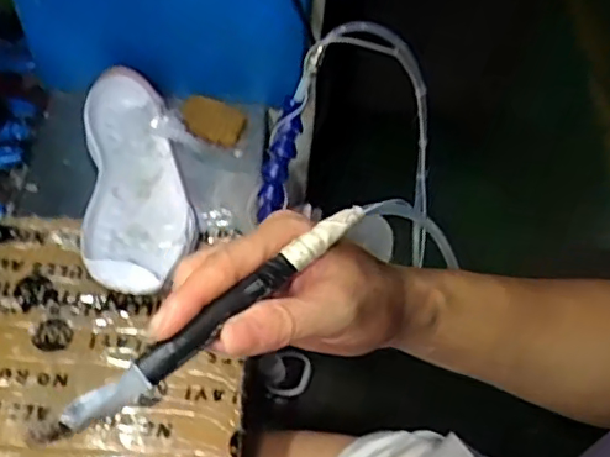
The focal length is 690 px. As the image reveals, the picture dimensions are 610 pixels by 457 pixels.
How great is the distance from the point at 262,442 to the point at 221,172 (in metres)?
0.296

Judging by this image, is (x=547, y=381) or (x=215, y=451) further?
(x=215, y=451)

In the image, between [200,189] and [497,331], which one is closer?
[497,331]

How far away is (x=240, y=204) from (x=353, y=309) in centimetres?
37.1

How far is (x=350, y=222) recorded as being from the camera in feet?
1.122

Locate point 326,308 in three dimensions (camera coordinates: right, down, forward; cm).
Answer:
(1.0, 3.8, 32.6)

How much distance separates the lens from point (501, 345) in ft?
1.301

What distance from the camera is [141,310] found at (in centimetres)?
60.9

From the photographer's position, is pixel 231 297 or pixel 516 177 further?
pixel 516 177

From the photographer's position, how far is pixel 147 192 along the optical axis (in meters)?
0.661

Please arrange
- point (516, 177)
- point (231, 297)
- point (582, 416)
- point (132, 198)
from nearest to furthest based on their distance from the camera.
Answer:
point (231, 297), point (582, 416), point (132, 198), point (516, 177)

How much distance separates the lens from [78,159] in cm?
68.9

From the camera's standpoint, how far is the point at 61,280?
61.8 centimetres

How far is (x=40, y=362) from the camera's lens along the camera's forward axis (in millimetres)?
572

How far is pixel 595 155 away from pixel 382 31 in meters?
1.317

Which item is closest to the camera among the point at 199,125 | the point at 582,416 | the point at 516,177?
the point at 582,416

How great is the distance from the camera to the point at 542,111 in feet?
4.949

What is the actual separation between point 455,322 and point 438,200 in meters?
1.534

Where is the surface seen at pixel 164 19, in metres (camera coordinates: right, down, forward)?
(-0.139, -0.207, 0.688)

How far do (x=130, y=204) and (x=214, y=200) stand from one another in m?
0.082

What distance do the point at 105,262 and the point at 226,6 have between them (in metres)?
0.273

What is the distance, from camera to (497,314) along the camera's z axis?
1.261 ft

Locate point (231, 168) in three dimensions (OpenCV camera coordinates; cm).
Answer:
(-7.5, -6.1, 70.8)
